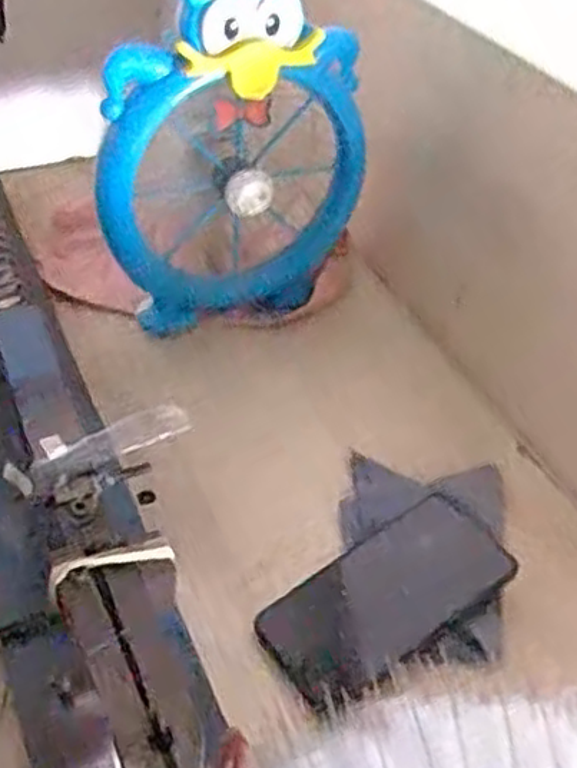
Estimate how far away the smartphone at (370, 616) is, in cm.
55.8
